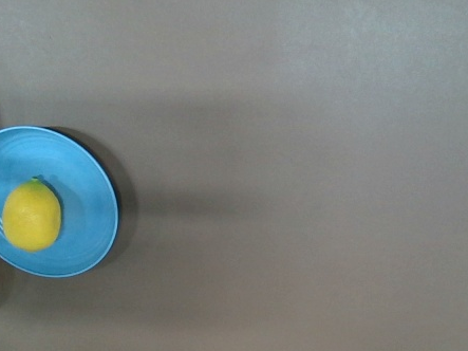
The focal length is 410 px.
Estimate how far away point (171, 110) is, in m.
0.48
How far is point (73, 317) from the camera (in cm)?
59.3
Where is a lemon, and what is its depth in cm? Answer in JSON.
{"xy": [32, 211], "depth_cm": 47.7}
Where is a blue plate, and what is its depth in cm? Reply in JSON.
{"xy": [16, 154], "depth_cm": 50.4}
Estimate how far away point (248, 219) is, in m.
0.52
